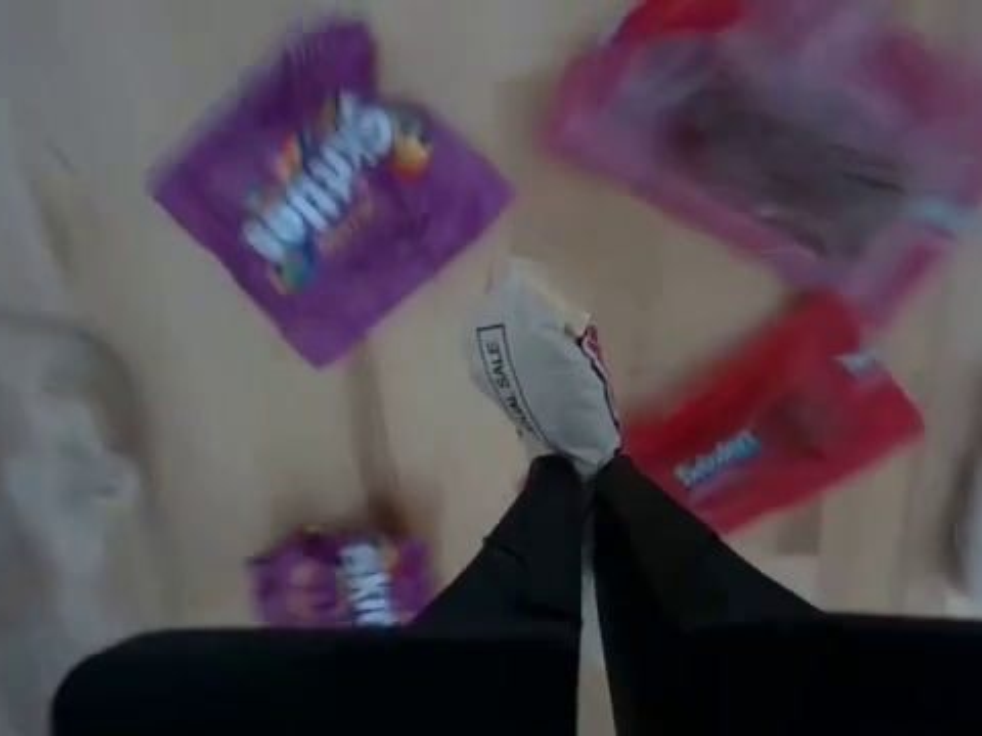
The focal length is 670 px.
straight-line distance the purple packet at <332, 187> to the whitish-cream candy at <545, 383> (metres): 0.110
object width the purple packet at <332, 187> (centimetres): 7.5
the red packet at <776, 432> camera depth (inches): 7.7
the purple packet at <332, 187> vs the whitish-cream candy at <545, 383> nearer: whitish-cream candy
